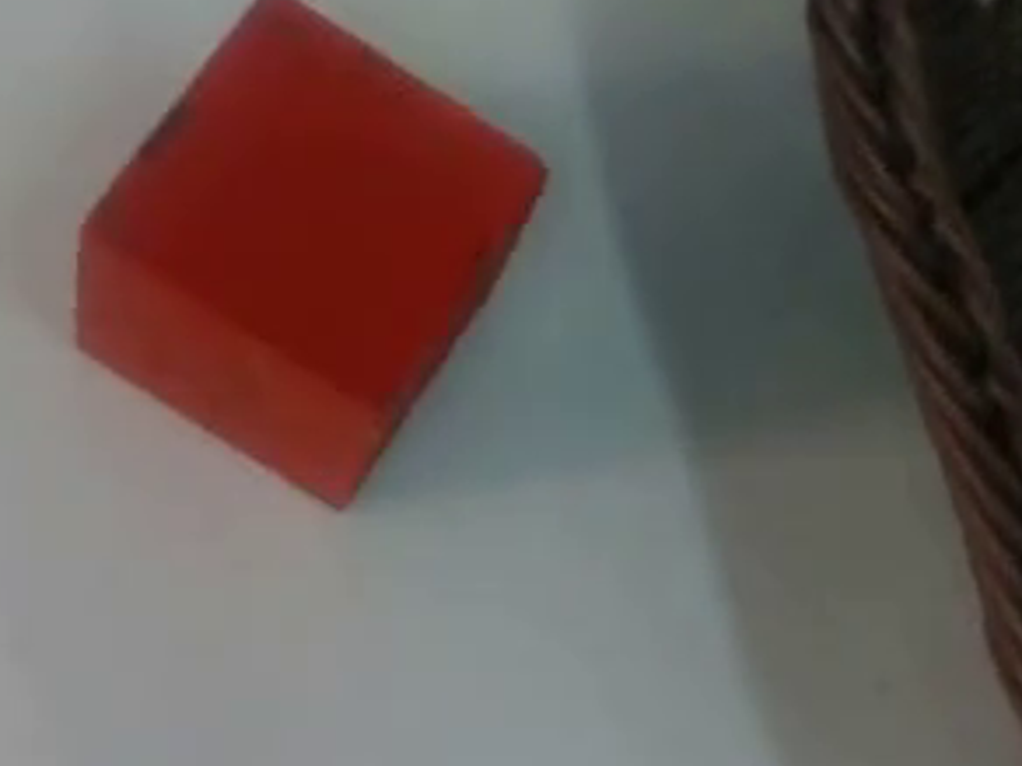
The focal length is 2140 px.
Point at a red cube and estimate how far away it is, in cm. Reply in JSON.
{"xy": [316, 215], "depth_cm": 30.4}
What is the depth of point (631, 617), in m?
0.348
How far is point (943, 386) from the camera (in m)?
0.309
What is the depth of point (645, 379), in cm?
36.3
